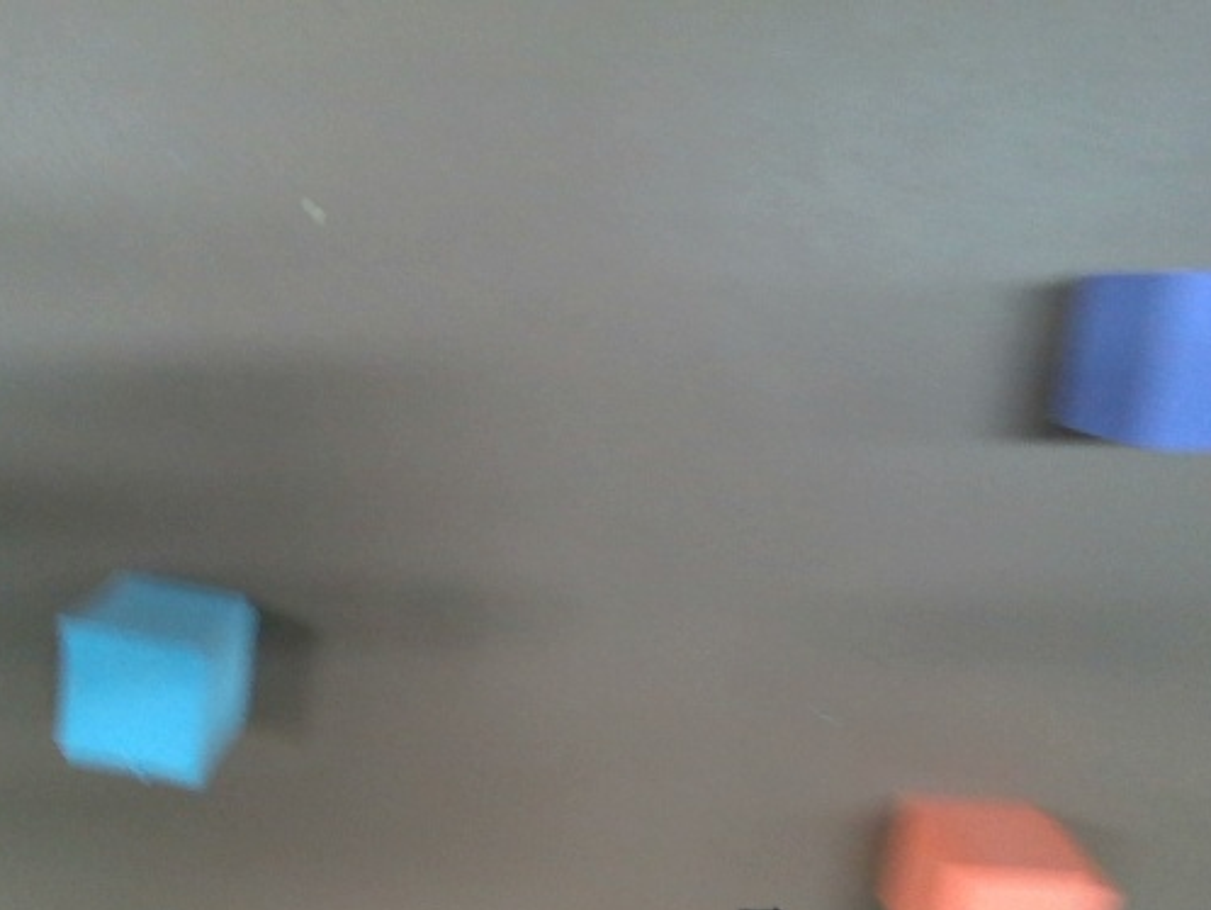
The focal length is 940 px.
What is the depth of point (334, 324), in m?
0.386
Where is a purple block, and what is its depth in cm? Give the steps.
Location: (1183, 361)
Endpoints: (1169, 273), (1169, 451)
Apparent size = 451 − 273 = 178 px
Actual size ≈ 6.0 cm
Depth = focal length × actual size ÷ apparent size = 940 × 6.0 ÷ 178 = 31.7 cm
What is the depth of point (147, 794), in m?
0.464
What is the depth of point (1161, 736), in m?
0.425
